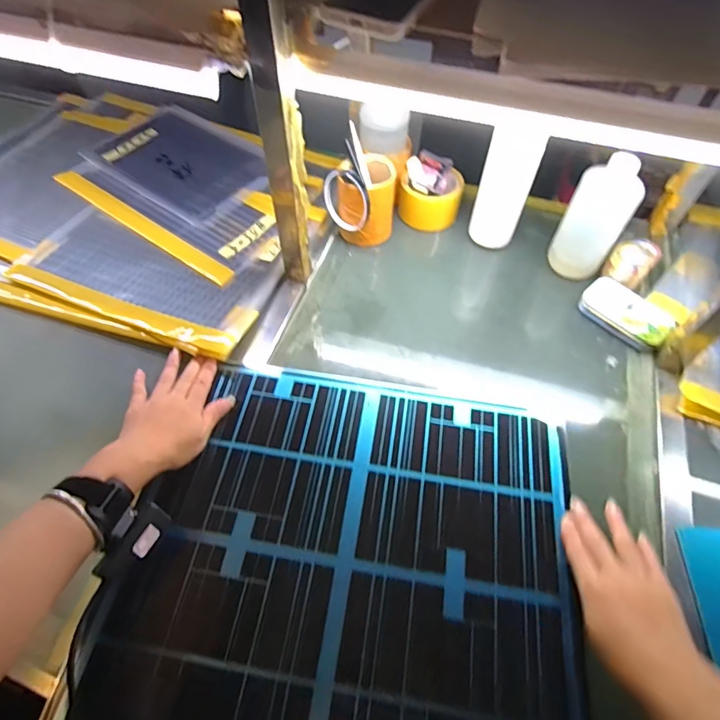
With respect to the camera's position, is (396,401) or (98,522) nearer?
(98,522)

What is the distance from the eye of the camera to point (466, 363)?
58.6cm

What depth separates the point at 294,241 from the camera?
23.05 inches

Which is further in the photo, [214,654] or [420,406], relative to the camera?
[420,406]

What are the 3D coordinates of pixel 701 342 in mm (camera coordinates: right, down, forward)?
(399, -20, 527)

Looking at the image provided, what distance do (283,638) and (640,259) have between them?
62.9cm

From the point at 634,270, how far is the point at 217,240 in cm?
59.3

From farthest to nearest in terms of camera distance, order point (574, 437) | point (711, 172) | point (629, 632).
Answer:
1. point (711, 172)
2. point (574, 437)
3. point (629, 632)

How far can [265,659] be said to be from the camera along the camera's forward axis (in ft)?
1.319

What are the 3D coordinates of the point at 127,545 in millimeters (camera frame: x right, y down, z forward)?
(-207, 166, 404)

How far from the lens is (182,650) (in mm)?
403

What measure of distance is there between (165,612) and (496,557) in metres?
0.321

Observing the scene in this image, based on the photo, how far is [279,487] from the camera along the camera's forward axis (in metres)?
0.485

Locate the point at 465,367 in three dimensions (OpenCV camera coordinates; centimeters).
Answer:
(13.5, 1.0, 58.3)

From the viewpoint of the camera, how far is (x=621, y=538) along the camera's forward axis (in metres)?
0.432

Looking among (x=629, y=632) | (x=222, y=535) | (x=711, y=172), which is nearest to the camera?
(x=629, y=632)

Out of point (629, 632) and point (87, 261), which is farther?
point (87, 261)

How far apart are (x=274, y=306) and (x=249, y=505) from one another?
278 mm

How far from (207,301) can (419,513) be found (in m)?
0.379

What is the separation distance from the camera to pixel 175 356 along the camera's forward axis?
554 millimetres

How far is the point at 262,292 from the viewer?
0.621 meters

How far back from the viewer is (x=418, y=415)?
53.8 centimetres
